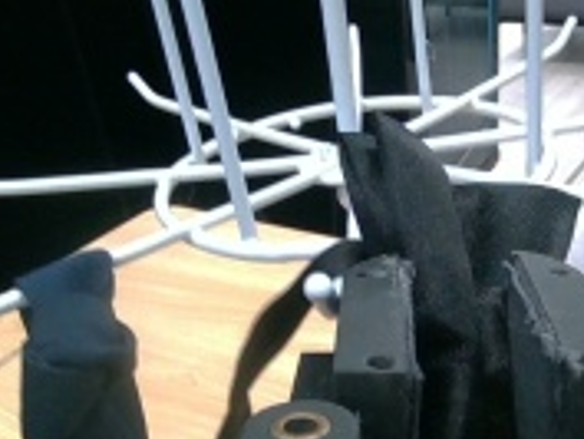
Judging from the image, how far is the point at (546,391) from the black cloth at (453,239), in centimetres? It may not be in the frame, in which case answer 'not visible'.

roughly 3.9 cm

